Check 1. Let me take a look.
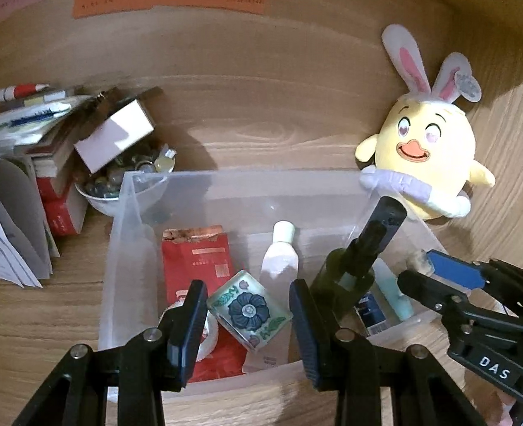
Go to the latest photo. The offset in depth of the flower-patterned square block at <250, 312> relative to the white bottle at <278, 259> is -4 inches.
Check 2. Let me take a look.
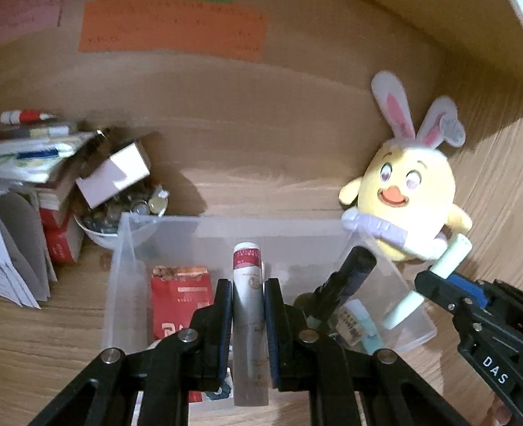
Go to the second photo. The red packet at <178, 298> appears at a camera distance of 8 inches.
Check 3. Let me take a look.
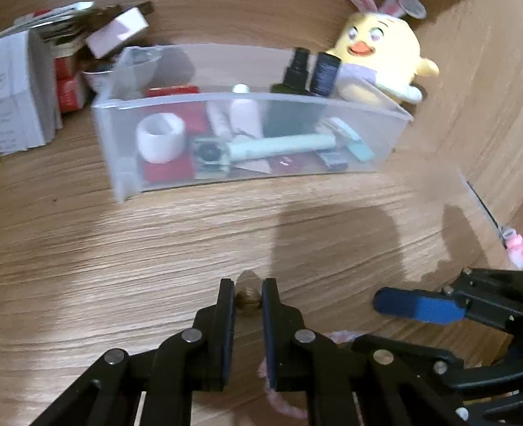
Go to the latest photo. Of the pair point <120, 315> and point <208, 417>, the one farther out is point <120, 315>.
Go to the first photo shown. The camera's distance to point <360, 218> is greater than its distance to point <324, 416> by 6 inches.
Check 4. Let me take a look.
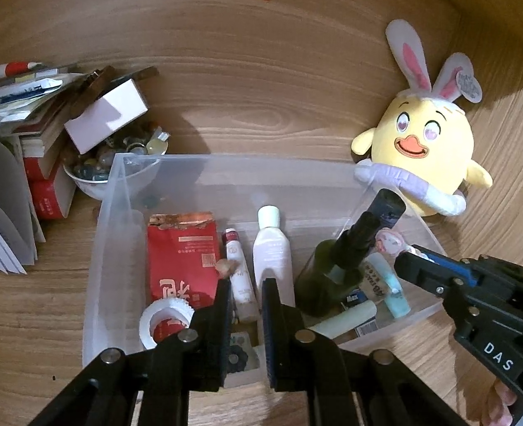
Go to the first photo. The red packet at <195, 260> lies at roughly 8 inches from the camera.
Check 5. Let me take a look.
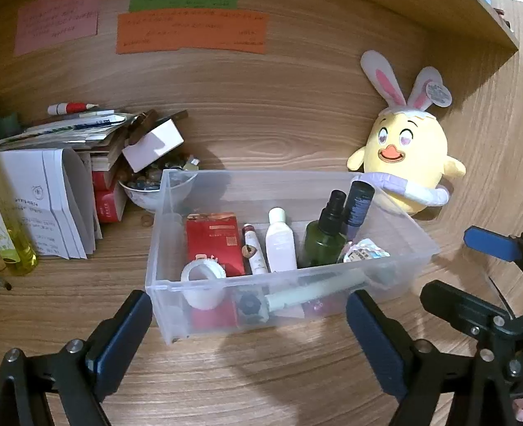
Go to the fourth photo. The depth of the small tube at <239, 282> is 7 inches.
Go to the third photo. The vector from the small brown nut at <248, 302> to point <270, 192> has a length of 4 inches.
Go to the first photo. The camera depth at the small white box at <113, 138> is 8 inches.
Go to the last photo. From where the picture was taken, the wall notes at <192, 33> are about 11 inches away.
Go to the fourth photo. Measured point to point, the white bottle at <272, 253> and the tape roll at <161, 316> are 4 inches apart.
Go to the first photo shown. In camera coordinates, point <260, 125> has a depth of 12 inches.
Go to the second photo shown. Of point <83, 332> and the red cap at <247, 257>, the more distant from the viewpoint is point <83, 332>.
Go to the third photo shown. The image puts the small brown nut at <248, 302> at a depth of 5 inches.
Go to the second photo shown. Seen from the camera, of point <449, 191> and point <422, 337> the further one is point <449, 191>.
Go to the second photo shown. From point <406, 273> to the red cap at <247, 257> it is 13 inches.
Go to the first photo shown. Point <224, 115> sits 11 inches from the camera.
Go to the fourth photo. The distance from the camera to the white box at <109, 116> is 7 inches.
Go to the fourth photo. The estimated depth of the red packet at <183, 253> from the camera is 7 inches.
